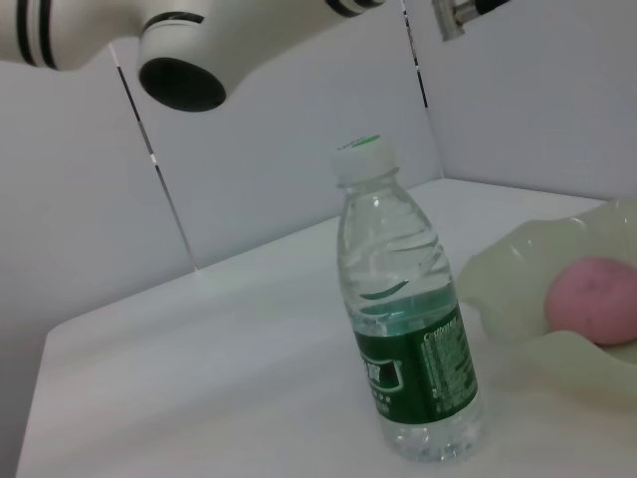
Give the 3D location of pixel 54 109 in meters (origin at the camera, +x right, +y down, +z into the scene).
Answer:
(-0.335, -0.163, 0.753)

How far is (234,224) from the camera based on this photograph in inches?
34.15

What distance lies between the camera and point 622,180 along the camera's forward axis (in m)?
0.621

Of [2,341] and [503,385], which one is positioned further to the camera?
[2,341]

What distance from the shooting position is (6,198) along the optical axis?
2.470 feet

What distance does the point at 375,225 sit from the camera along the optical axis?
304mm

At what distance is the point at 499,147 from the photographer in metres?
0.796

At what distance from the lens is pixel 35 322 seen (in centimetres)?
79.5

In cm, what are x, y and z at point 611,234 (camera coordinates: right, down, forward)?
(22.1, -0.5, 46.9)

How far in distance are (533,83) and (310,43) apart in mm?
320

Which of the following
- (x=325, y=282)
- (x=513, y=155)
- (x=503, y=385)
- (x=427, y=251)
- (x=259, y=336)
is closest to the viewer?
(x=427, y=251)

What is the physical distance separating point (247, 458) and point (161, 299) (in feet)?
1.353

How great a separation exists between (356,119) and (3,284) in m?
0.527

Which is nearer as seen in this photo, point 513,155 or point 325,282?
point 325,282

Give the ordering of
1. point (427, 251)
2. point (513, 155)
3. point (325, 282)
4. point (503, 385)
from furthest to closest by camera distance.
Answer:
point (513, 155) > point (325, 282) > point (503, 385) > point (427, 251)

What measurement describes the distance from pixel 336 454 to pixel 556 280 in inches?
7.33

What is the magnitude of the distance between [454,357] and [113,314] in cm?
55.6

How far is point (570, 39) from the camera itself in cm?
61.6

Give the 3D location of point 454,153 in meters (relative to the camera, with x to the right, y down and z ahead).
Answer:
(0.193, -0.130, 0.904)

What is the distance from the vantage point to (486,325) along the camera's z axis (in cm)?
35.7

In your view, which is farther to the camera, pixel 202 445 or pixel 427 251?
pixel 202 445

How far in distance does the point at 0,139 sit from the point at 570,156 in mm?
670

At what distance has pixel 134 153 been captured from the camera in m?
0.800
